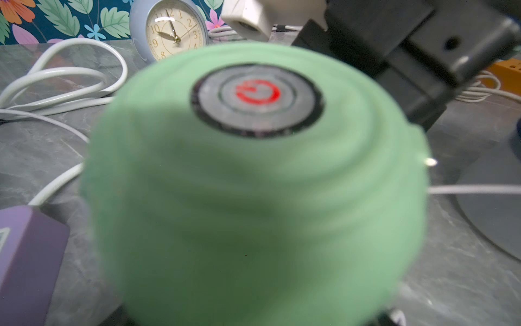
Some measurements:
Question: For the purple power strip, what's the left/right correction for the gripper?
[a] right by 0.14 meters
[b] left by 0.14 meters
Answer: b

